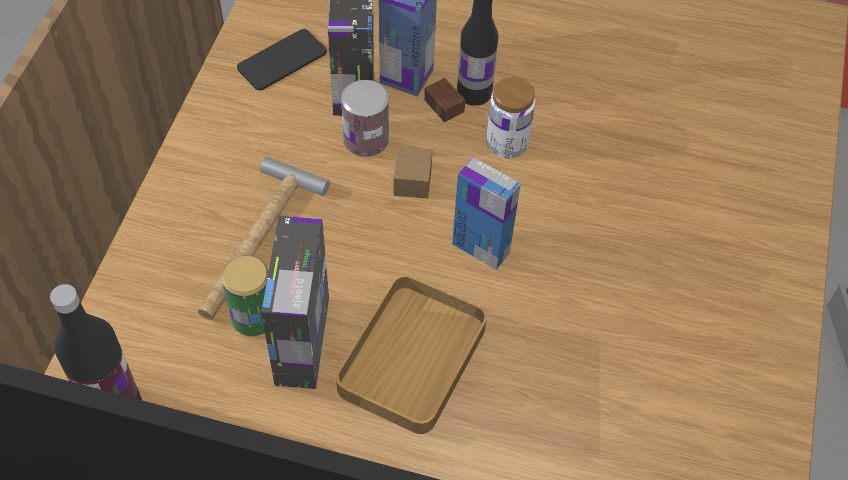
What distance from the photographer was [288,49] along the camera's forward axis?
1.953 metres

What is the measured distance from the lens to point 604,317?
1.682 m

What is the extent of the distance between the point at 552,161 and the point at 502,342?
0.347m

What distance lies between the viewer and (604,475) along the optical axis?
1.543 m

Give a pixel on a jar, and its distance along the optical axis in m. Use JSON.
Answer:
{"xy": [510, 117], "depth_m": 1.752}

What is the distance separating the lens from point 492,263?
1715mm

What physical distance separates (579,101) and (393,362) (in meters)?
0.586

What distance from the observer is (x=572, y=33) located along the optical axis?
2003 mm

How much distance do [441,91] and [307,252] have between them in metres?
0.507

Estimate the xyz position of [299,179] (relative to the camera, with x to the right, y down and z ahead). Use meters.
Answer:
(-0.195, -0.095, 1.780)

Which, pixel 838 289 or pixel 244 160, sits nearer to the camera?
pixel 244 160

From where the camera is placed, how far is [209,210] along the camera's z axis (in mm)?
1771

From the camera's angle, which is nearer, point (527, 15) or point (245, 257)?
point (245, 257)

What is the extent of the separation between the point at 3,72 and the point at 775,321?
2.297 m

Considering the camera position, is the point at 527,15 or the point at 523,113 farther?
the point at 527,15

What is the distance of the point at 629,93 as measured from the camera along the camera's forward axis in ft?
6.325

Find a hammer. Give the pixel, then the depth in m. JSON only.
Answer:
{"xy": [267, 219], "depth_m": 1.735}

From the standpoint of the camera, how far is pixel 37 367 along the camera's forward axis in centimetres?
203.5

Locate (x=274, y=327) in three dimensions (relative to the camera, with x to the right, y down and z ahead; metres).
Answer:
(-0.193, 0.113, 1.465)
